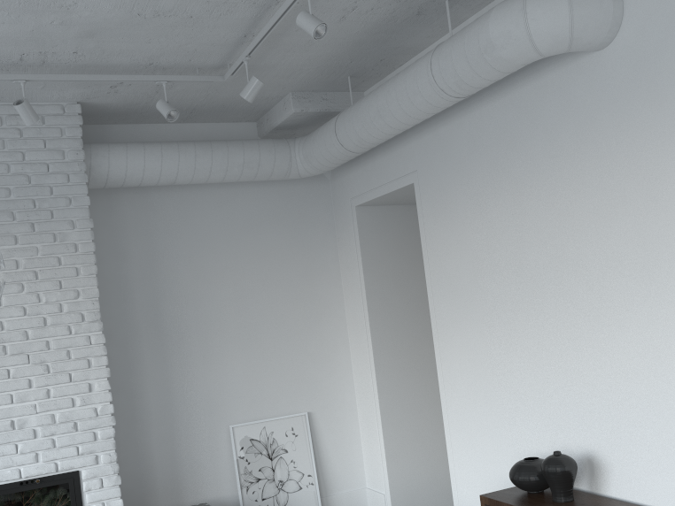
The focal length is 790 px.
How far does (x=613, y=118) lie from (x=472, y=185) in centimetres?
117

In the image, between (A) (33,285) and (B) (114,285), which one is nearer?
(A) (33,285)

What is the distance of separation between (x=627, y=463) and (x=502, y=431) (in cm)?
98

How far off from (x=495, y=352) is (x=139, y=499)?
2853 mm

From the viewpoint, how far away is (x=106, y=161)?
5.33m

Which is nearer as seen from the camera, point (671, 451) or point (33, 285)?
point (671, 451)

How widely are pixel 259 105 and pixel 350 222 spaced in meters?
1.15

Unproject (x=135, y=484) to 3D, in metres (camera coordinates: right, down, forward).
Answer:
(-1.46, 1.68, 5.62)

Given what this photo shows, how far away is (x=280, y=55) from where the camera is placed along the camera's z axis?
477 cm

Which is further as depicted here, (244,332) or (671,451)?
(244,332)

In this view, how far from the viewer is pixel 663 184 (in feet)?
10.9

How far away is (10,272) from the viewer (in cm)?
490

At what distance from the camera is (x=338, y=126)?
5.22 metres

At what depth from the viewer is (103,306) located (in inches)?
223

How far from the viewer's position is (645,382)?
11.5 feet

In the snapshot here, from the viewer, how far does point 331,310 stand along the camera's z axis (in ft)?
20.9

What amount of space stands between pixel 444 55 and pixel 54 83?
2380 millimetres

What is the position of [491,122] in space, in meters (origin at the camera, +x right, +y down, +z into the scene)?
(0.86, -0.73, 4.42)

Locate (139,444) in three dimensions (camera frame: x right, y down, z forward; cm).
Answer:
(-144, 140, 566)

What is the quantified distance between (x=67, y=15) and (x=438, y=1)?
74.2 inches

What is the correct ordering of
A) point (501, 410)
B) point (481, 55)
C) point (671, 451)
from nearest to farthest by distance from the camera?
point (671, 451), point (481, 55), point (501, 410)

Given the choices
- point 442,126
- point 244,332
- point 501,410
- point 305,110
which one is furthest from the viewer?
point 244,332

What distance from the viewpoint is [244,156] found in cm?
573
